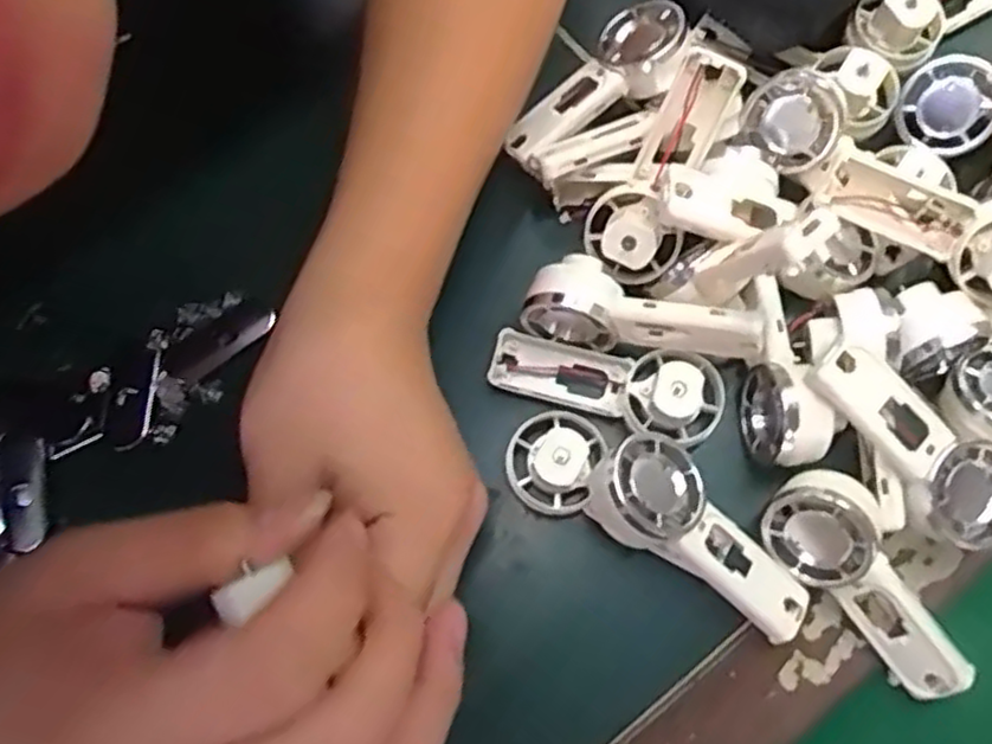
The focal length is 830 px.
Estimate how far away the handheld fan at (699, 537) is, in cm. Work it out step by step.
Edge pixels: (596, 465), (808, 607)
True size ≈ 9.6 cm
Size in the image = √((808 - 596)² + (607 - 465)²) = 255 px
Distance = focal length · true size / size in the image = 830 · 9.6 / 255 = 31.2 cm
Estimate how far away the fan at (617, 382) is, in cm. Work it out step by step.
Edge pixels: (496, 340), (723, 411)
True size ≈ 9.7 cm
Size in the image = √((723 - 496)² + (411 - 340)²) = 238 px
Distance = focal length · true size / size in the image = 830 · 9.7 / 238 = 33.8 cm
